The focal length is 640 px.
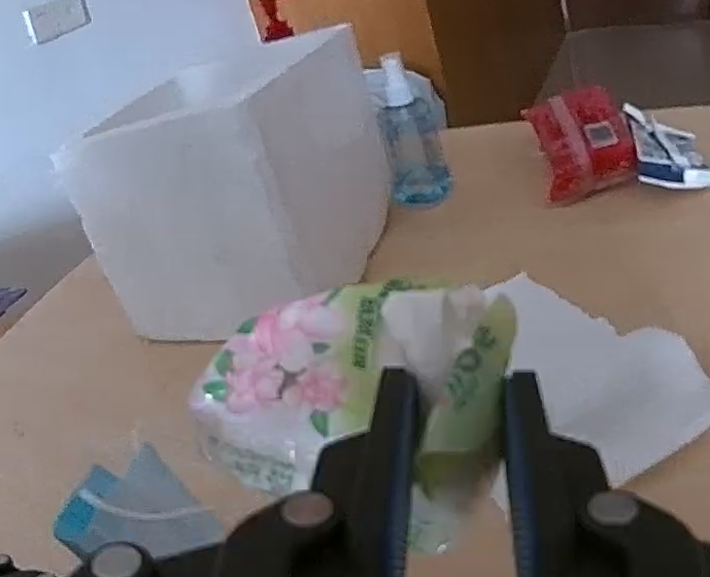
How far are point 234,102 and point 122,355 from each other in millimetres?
232

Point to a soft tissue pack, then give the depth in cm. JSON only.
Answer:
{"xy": [312, 380], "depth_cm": 13.8}

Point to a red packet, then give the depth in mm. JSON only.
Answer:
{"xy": [580, 143], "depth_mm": 443}

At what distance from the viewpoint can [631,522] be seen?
0.073m

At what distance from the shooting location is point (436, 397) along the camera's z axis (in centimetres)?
11.3

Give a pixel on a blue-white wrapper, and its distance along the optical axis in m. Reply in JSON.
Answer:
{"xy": [673, 159], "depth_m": 0.421}

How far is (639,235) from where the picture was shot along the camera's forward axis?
385 mm

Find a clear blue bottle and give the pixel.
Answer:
(415, 143)

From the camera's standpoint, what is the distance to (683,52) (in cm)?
284.5

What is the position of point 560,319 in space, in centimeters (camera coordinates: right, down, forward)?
(11.4, 1.9, 34.1)

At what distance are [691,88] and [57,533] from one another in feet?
9.606

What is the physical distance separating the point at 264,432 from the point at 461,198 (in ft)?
1.305

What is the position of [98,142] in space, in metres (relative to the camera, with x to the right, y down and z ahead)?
(-0.163, -0.086, 0.366)

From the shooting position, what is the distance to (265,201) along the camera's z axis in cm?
35.0

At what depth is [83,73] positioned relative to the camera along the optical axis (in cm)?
134.5

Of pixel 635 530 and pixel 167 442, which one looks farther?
pixel 167 442

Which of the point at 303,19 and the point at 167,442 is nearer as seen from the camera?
the point at 167,442

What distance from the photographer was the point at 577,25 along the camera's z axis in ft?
12.044

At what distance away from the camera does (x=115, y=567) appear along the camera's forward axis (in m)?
0.072

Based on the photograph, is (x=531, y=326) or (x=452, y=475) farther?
(x=531, y=326)

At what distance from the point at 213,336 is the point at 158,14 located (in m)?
1.402
